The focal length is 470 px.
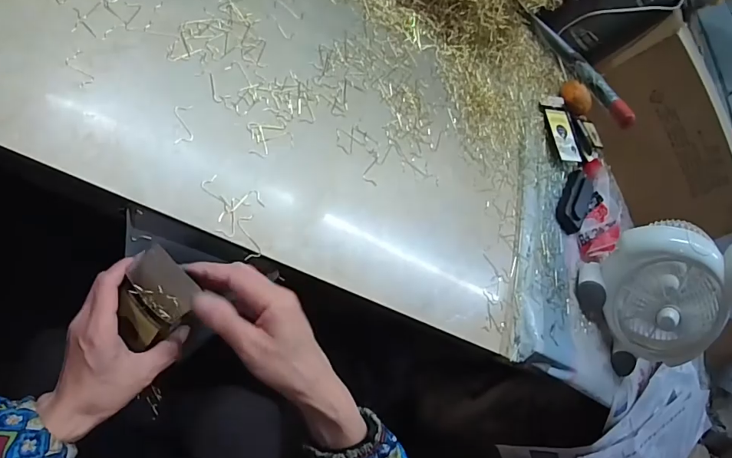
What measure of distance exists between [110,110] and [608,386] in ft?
2.554

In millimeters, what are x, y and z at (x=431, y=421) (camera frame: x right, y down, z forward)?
(181, 458, 1081)

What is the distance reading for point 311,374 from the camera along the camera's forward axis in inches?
13.06

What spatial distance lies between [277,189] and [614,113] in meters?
0.402

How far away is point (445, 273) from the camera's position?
521 mm

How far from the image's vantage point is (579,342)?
63.9 cm

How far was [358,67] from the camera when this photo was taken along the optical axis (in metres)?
0.528

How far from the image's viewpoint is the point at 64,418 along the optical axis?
27.8cm

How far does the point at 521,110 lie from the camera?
2.235 ft

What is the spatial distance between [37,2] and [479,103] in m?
0.552

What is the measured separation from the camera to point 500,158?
624mm

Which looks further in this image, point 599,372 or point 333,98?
point 599,372

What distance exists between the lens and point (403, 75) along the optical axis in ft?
1.845

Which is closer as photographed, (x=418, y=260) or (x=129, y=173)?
(x=129, y=173)

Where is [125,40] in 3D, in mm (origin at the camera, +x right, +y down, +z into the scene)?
(-222, -188, 388)

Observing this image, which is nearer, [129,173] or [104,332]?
[104,332]

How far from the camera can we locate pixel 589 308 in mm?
674

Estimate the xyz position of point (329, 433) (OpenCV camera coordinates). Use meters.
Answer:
(-0.022, 0.157, 0.341)

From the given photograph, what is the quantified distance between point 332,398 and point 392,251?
18.8cm

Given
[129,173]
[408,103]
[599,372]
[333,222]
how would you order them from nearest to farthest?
1. [129,173]
2. [333,222]
3. [408,103]
4. [599,372]

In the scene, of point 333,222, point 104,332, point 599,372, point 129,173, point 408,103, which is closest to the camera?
point 104,332

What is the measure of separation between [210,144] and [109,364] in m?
0.215

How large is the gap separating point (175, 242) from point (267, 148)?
125mm
